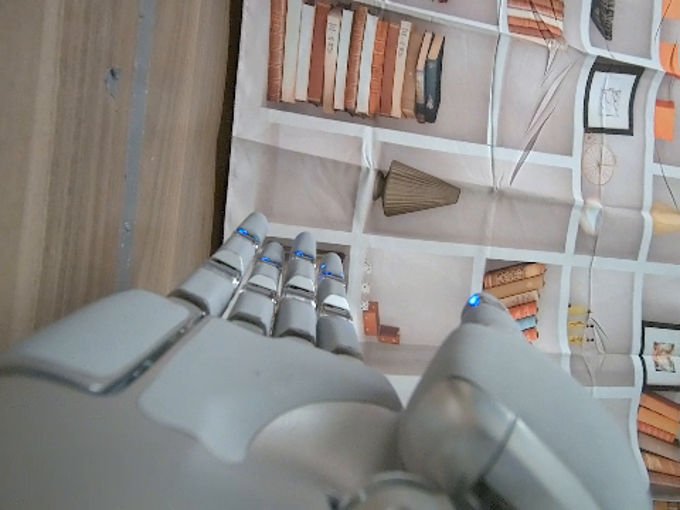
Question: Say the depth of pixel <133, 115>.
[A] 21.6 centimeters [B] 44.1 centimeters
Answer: [A]

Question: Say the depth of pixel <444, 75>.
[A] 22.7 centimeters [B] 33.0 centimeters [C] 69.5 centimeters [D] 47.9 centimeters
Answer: [D]

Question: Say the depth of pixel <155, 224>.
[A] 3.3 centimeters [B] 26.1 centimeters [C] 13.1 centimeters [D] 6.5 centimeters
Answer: [B]

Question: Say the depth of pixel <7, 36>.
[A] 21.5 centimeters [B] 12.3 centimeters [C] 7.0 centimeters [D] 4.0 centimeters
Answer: [B]

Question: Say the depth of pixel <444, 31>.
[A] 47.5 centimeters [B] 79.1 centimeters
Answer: [A]

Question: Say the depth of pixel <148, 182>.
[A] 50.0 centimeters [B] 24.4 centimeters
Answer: [B]

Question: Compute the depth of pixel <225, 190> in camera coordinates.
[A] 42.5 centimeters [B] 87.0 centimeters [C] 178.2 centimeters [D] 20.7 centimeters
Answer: [A]

